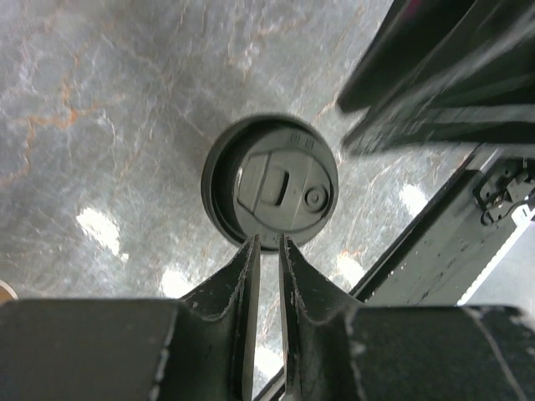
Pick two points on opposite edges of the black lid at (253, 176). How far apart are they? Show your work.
Actual size: about 8.2 cm
Edge pixels: (206, 164), (335, 199)
Size in the image = sqrt((335 - 206)^2 + (199 - 164)^2) = 134 px
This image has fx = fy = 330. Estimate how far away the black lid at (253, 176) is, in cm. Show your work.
Distance = focal length * actual size / size in the image = 330 * 8.2 / 134 = 20.2 cm
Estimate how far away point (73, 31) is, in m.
0.229
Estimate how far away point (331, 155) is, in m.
0.201
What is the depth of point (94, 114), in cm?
24.2
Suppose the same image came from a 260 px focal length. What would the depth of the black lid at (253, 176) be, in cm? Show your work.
Distance = focal length * actual size / size in the image = 260 * 8.2 / 134 = 15.9 cm
